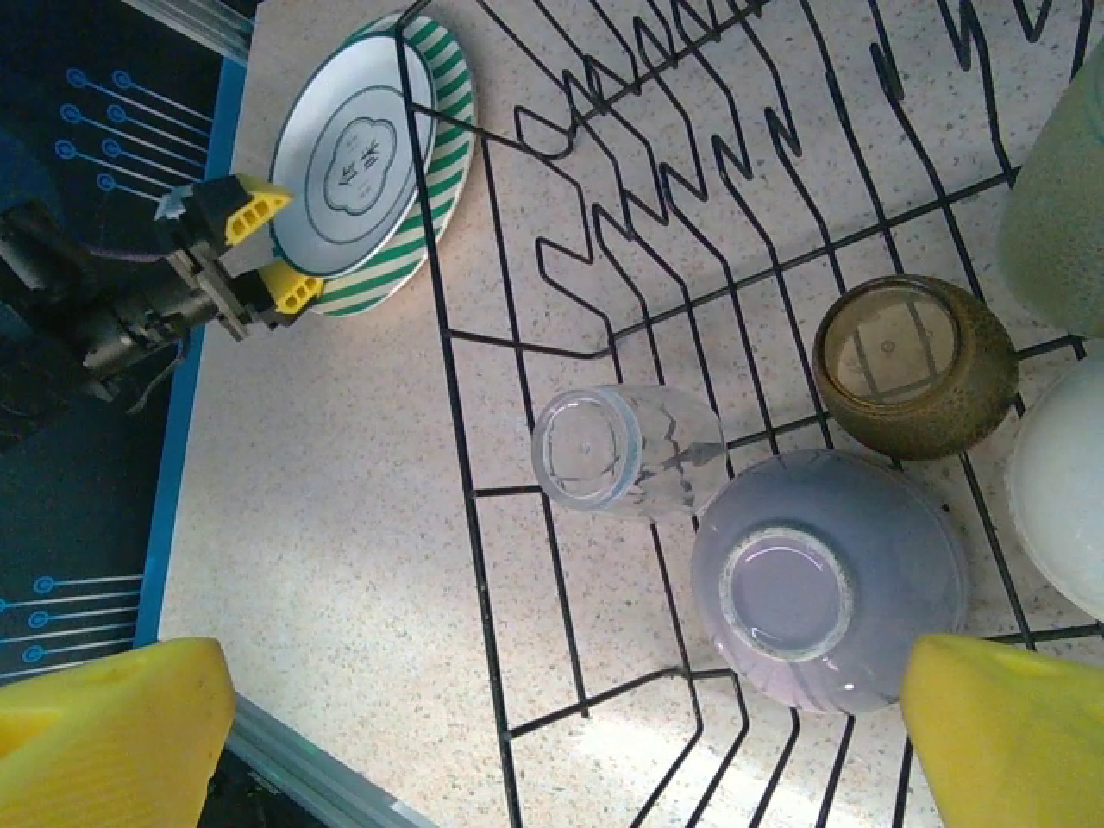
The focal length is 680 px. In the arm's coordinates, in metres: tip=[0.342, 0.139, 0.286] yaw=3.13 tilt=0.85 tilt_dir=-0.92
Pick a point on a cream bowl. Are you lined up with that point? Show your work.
Cream bowl: at (1061, 492)
Going straight down, the gripper lands at: (858, 587)
Error right in the image ~ 0.064 m
Error up in the image ~ 0.032 m
Image right, in the arm's axes = (cos(yaw), sin(yaw)) = (cos(3.13), sin(3.13)) = (-1.000, 0.012)
Image up, in the arm's axes = (-sin(yaw), cos(yaw)) = (-0.012, -1.000)
Move = error right * image right + error up * image up = 0.064 * (-1.000, 0.012) + 0.032 * (-0.012, -1.000) = (-0.064, -0.031) m
Target = tip + move = (0.342, 0.139) + (-0.064, -0.031) = (0.278, 0.108) m
Distance to move = sqrt((-0.064)**2 + (-0.031)**2) = 0.071 m
Lined up (within 0.02 m)? 0.071 >= 0.02, so no
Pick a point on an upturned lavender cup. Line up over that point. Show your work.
Upturned lavender cup: at (828, 578)
Going straight down, the gripper lands at: (858, 587)
Error right in the image ~ -0.009 m
Error up in the image ~ 0.003 m
Image right, in the arm's axes = (cos(yaw), sin(yaw)) = (cos(3.13), sin(3.13)) = (-1.000, 0.012)
Image up, in the arm's axes = (-sin(yaw), cos(yaw)) = (-0.012, -1.000)
Move = error right * image right + error up * image up = -0.009 * (-1.000, 0.012) + 0.003 * (-0.012, -1.000) = (0.009, -0.003) m
Target = tip + move = (0.342, 0.139) + (0.009, -0.003) = (0.351, 0.136) m
Distance to move = sqrt(0.009**2 + (-0.003)**2) = 0.009 m
Lined up before the move (within 0.02 m)? 0.009 < 0.02, so yes
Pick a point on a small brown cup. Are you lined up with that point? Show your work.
Small brown cup: at (911, 366)
Going straight down, the gripper lands at: (858, 587)
Error right in the image ~ 0.026 m
Error up in the image ~ 0.074 m
Image right, in the arm's axes = (cos(yaw), sin(yaw)) = (cos(3.13), sin(3.13)) = (-1.000, 0.012)
Image up, in the arm's axes = (-sin(yaw), cos(yaw)) = (-0.012, -1.000)
Move = error right * image right + error up * image up = 0.026 * (-1.000, 0.012) + 0.074 * (-0.012, -1.000) = (-0.027, -0.074) m
Target = tip + move = (0.342, 0.139) + (-0.027, -0.074) = (0.315, 0.065) m
Distance to move = sqrt((-0.027)**2 + (-0.074)**2) = 0.079 m
Lined up (within 0.02 m)? 0.079 >= 0.02, so no
